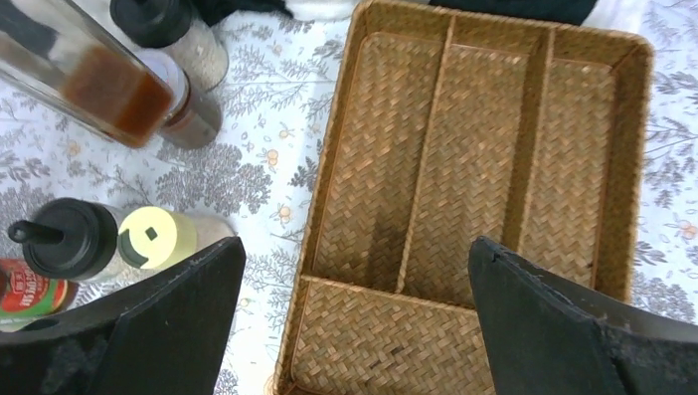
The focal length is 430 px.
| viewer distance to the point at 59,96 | 23.8 centimetres |
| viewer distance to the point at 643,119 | 33.4 centimetres |
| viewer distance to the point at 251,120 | 44.4 centimetres |
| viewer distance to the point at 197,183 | 43.6 centimetres |
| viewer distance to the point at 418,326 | 38.4 centimetres |
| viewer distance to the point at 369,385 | 37.9 centimetres |
